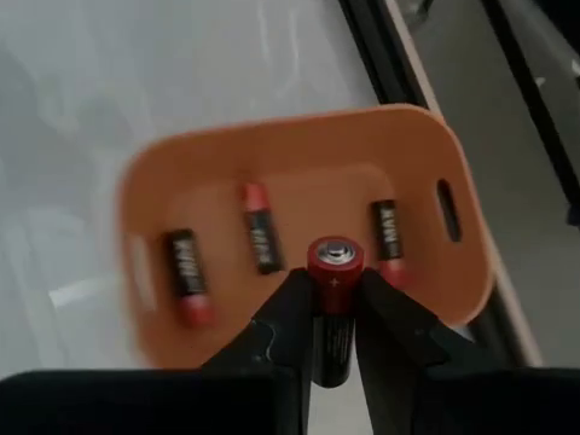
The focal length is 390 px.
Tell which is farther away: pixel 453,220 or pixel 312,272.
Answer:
pixel 453,220
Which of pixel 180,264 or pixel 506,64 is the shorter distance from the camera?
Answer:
pixel 180,264
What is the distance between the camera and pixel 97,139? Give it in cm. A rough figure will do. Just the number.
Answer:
21
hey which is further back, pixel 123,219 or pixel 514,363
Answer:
pixel 514,363
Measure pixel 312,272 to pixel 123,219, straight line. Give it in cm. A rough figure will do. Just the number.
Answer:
9
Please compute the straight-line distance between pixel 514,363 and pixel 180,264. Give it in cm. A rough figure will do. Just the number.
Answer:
19
